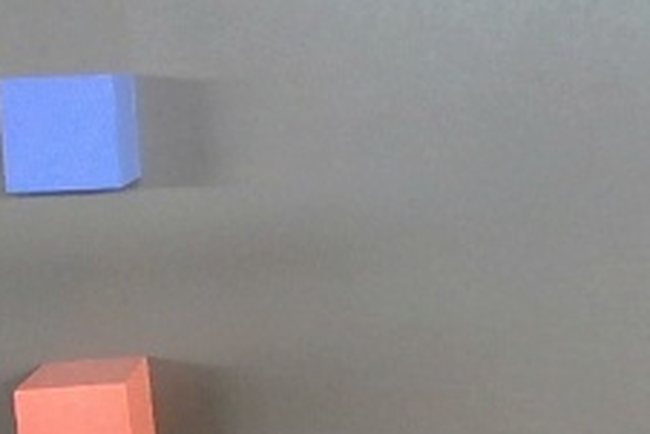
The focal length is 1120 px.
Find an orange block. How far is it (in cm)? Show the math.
Pixel: (81, 409)
Edge pixels: (19, 432), (154, 420)
Size in the image = √((154 − 19)² + (432 − 420)²) = 136 px
True size ≈ 7.3 cm
Depth = focal length × true size ÷ size in the image = 1120 × 7.3 ÷ 136 = 60.1 cm
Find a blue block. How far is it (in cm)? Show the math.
Pixel: (67, 127)
Edge pixels: (0, 137), (135, 130)
Size in the image = √((135 − 0)² + (137 − 130)²) = 135 px
True size ≈ 6.9 cm
Depth = focal length × true size ÷ size in the image = 1120 × 6.9 ÷ 135 = 57.2 cm
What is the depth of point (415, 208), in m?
0.653
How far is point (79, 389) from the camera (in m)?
0.603
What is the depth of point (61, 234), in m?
0.651
